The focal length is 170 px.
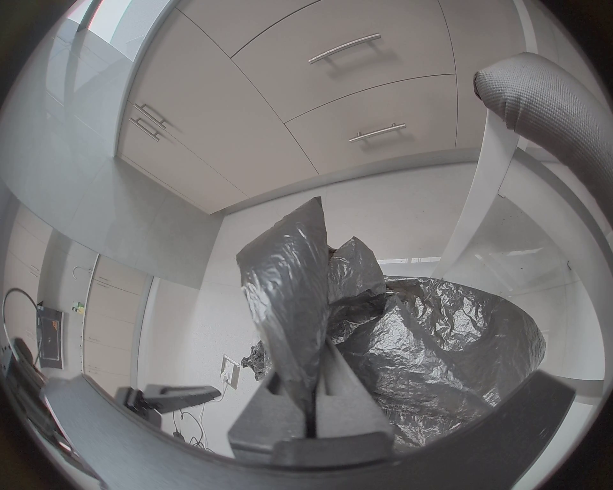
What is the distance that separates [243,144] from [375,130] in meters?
0.405

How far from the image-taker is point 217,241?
38.41 inches

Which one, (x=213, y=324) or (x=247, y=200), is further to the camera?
(x=247, y=200)

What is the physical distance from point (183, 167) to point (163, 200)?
0.291 metres

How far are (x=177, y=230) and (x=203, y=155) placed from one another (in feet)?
1.608

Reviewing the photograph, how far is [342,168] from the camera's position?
1.713ft

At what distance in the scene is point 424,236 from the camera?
408 millimetres

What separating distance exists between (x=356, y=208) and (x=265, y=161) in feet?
1.180

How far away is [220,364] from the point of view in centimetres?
58.7

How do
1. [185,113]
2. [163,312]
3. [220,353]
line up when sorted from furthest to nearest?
[163,312], [220,353], [185,113]

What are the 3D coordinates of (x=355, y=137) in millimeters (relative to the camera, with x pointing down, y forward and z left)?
(-293, 392, -133)

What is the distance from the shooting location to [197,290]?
2.898ft

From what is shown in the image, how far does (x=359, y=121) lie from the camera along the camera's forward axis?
14.00 inches

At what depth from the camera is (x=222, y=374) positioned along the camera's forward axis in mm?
559

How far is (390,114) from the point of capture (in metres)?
0.317

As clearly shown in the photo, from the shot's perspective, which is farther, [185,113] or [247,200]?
[247,200]

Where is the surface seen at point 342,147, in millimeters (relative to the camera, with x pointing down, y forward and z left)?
(-292, 444, -107)

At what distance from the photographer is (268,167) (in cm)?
56.1

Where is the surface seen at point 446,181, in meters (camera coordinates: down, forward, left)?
(-0.208, 0.422, -0.457)

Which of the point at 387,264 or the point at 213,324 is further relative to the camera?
the point at 213,324

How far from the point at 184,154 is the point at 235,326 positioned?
28.89 inches

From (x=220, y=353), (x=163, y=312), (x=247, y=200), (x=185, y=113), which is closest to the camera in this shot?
(x=185, y=113)

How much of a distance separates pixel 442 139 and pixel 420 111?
0.115 m
